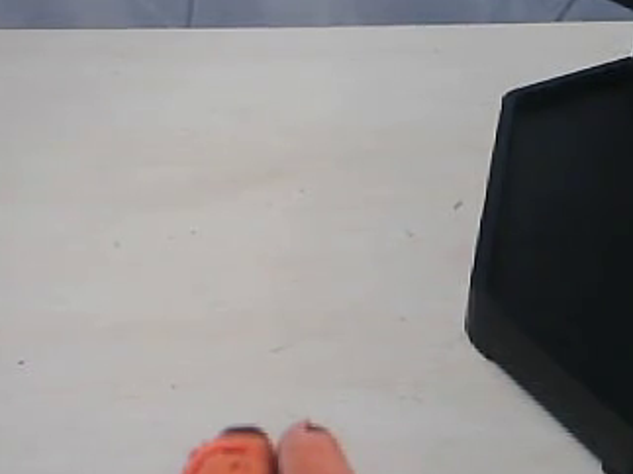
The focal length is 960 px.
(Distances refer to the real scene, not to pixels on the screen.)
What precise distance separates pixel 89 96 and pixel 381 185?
0.210 metres

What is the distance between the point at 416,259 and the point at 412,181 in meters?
0.074

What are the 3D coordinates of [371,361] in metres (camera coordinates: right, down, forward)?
(0.023, 0.052, 0.401)

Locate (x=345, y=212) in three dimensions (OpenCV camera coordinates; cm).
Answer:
(1.5, -1.3, 49.6)

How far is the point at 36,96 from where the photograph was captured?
2.003ft

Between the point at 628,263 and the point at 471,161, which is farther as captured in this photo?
the point at 471,161

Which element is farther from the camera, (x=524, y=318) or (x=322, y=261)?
(x=322, y=261)

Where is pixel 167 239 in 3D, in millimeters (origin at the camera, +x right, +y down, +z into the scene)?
(-74, 1, 476)

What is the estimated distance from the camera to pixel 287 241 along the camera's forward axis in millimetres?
474

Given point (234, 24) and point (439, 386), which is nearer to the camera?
point (439, 386)

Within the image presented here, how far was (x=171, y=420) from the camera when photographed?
1.225 ft

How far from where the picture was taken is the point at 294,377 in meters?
0.393

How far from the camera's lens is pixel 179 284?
1.462 ft

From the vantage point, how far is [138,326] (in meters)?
0.420

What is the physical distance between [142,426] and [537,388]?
0.501ft

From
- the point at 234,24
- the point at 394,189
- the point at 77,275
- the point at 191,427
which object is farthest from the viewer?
the point at 234,24

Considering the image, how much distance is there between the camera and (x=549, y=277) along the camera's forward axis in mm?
404

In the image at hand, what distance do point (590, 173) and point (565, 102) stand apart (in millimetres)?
67

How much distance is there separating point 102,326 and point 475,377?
0.161 m

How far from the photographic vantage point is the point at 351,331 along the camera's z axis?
0.416m

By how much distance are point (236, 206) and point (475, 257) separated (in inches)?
5.38

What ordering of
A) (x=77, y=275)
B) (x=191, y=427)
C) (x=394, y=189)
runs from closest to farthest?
(x=191, y=427)
(x=77, y=275)
(x=394, y=189)

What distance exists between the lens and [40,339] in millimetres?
413
